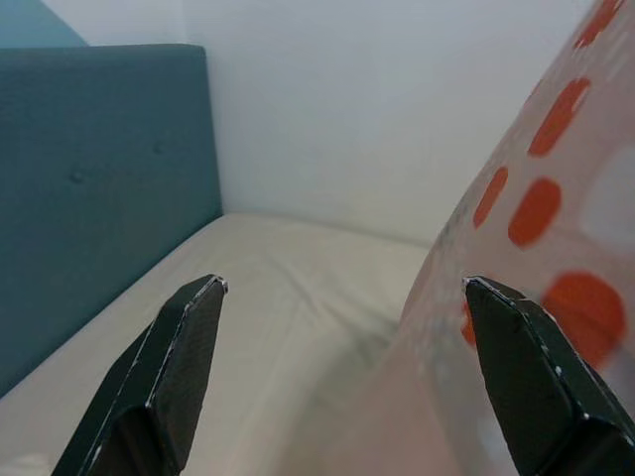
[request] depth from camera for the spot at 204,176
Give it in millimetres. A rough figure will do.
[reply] Approx. 982 millimeters
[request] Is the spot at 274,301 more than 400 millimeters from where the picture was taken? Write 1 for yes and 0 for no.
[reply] 1
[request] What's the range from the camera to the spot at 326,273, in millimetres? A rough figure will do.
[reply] Approx. 853 millimeters
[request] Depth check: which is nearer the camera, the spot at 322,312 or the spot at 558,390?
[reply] The spot at 558,390
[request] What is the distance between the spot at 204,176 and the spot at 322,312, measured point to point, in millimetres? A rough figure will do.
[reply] Approx. 463 millimeters
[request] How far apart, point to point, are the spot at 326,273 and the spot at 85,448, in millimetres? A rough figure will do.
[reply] Approx. 795 millimeters
